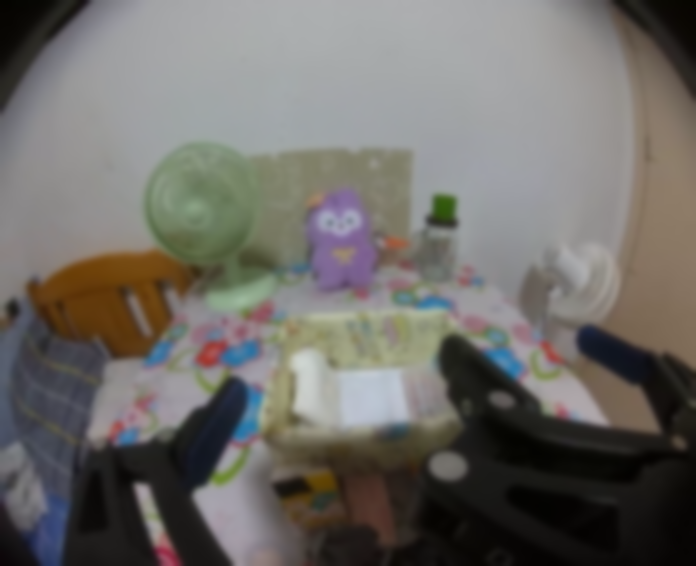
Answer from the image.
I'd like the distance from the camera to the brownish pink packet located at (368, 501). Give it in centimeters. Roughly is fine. The camera is 20 cm from the brownish pink packet located at (368, 501).
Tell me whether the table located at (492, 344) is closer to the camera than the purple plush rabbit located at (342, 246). Yes.
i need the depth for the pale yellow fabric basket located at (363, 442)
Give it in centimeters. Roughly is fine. About 18 cm.
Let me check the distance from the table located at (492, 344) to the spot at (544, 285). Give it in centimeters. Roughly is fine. roughly 65 cm
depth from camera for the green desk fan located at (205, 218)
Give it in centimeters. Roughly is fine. The green desk fan located at (205, 218) sits about 36 cm away.
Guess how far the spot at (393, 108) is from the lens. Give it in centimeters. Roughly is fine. 49 cm from the camera.
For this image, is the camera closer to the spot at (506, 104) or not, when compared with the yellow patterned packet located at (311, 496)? No.
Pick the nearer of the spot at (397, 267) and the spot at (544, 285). The spot at (397, 267), by the look of it.
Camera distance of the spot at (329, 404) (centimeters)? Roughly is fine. That's 26 cm.
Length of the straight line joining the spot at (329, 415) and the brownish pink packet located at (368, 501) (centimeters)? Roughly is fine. Best guess: 10 cm.
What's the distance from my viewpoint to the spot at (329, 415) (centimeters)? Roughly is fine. Approximately 25 cm.
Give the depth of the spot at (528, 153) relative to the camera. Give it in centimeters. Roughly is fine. 55 cm or so.
